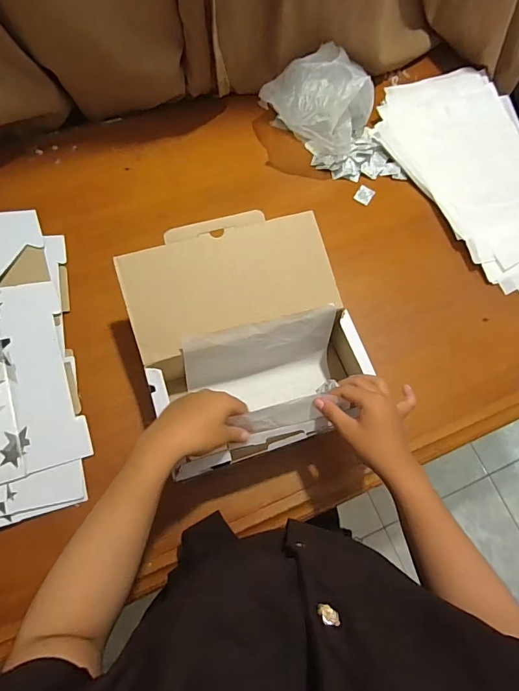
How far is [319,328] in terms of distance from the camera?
0.577 meters

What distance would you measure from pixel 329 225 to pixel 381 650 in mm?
622

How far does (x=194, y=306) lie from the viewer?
53.5 cm

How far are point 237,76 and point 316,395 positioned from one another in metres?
0.614

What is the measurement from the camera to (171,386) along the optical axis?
1.928ft

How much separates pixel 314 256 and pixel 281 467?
0.302 meters

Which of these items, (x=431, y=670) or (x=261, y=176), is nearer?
(x=431, y=670)

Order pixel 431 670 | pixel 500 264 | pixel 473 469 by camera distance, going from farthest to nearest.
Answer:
1. pixel 473 469
2. pixel 500 264
3. pixel 431 670

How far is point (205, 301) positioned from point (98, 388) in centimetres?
20.9

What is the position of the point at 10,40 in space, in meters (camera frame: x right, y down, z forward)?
(-0.341, -0.417, 0.558)

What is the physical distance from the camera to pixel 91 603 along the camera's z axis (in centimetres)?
34.3

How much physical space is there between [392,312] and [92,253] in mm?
501

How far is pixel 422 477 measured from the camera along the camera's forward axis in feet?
1.375

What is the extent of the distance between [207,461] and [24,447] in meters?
0.260

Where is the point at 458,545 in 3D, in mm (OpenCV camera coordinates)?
(188, 189, 386)

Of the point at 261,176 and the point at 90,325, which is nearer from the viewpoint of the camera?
the point at 90,325

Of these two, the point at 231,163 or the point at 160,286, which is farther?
the point at 231,163

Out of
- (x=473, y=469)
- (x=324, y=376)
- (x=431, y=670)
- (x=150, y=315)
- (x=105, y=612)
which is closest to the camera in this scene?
(x=431, y=670)

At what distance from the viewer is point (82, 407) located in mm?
578

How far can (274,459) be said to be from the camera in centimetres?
58.6

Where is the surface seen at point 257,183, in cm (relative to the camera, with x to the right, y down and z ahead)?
(-0.4, -29.6, 74.7)

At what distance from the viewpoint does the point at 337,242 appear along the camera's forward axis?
0.706 meters

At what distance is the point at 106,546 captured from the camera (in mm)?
358
